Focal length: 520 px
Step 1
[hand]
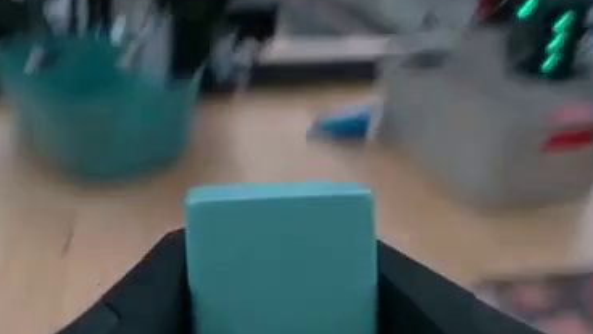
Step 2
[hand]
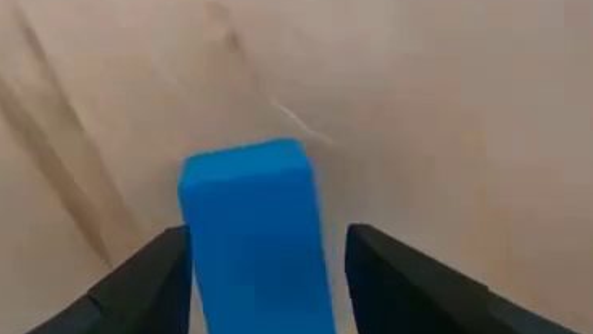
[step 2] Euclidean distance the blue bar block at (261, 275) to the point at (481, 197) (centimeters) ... 7.5
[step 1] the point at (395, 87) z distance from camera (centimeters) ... 51.4
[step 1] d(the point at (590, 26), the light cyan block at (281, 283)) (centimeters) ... 417.5
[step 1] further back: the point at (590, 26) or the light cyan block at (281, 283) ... point at (590, 26)
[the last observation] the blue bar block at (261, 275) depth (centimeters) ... 11.4
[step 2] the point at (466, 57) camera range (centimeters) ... 14.5
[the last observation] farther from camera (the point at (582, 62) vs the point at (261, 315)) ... point at (582, 62)
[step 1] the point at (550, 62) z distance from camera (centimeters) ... 343.6
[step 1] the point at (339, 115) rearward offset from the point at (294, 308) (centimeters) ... 51.0
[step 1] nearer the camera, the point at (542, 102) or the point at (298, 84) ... point at (542, 102)
